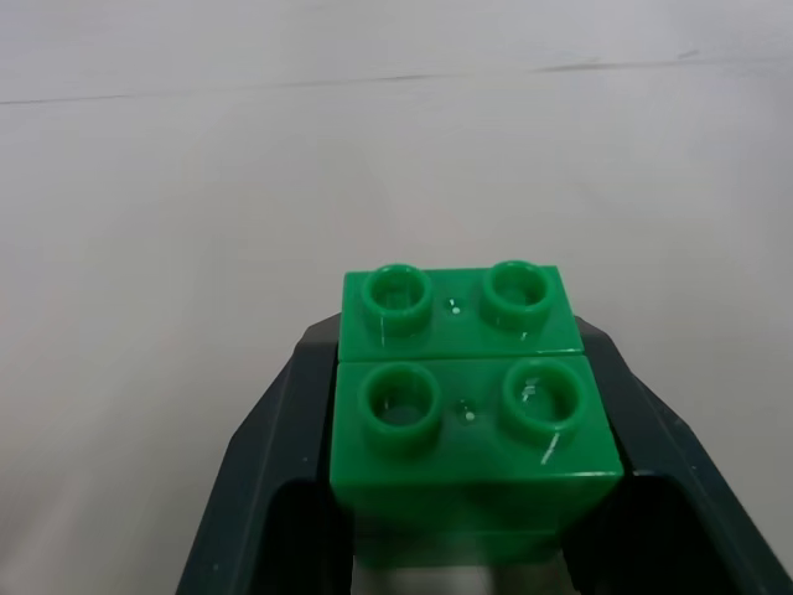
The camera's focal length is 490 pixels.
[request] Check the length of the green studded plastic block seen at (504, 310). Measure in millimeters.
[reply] ~34 millimeters
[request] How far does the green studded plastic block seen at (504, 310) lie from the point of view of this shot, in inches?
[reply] ~2.7 inches
